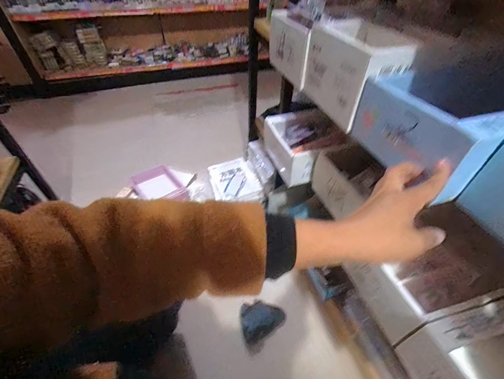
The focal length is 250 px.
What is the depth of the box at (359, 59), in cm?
45.0
